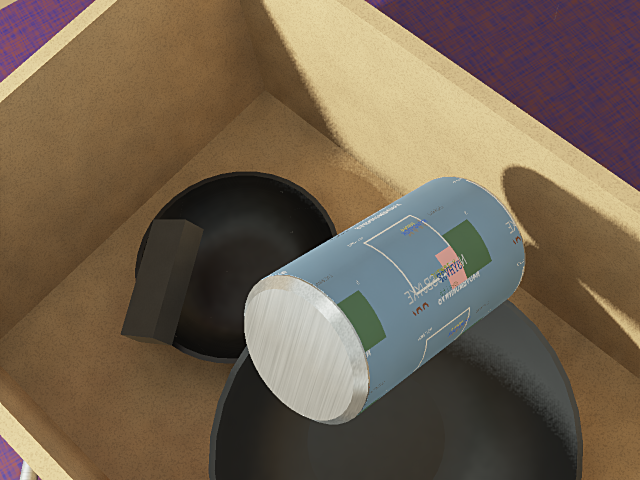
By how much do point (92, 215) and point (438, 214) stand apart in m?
0.262

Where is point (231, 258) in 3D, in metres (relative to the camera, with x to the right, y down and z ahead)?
(-0.054, 0.011, 0.642)

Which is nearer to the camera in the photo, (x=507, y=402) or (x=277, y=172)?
(x=507, y=402)

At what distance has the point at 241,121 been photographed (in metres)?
0.687

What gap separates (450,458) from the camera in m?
0.572

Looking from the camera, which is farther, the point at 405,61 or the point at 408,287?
the point at 405,61

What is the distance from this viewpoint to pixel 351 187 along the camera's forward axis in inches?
25.90

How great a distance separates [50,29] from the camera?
29.10 inches

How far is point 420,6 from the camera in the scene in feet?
2.338

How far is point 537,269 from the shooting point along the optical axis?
579mm

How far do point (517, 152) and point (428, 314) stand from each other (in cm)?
11.0

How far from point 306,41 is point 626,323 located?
0.229 metres

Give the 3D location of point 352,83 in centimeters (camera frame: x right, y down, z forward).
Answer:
(1.8, -8.6, 57.6)

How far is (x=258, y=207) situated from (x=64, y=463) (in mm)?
235

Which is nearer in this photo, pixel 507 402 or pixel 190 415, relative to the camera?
pixel 507 402

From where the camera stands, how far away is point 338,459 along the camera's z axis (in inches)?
22.10

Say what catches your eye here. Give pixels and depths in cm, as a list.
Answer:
- block (162, 282): 58.6 cm

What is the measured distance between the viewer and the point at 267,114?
687 mm
